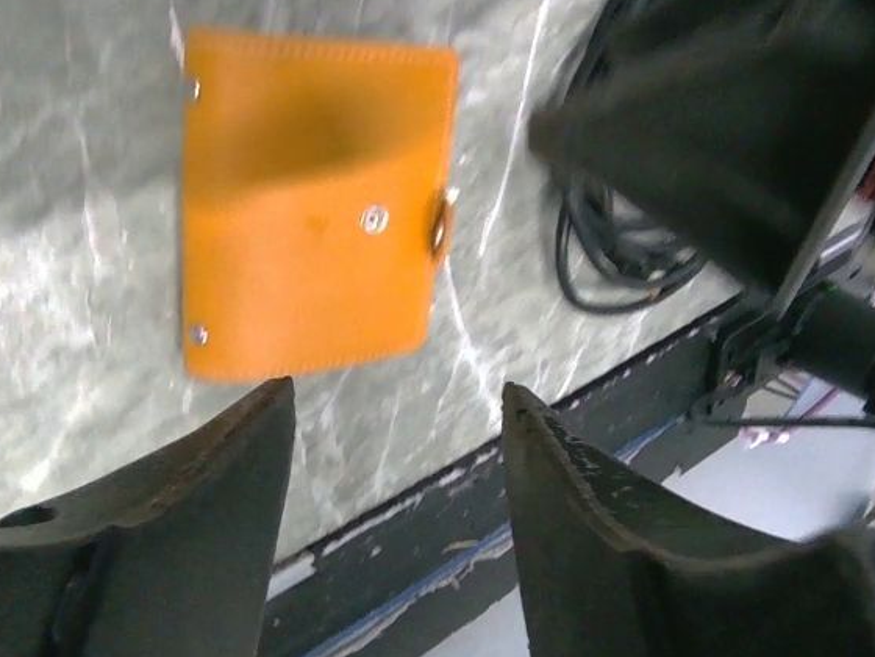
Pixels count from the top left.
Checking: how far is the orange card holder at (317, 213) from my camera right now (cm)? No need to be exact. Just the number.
21
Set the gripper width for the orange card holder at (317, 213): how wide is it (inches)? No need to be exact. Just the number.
3
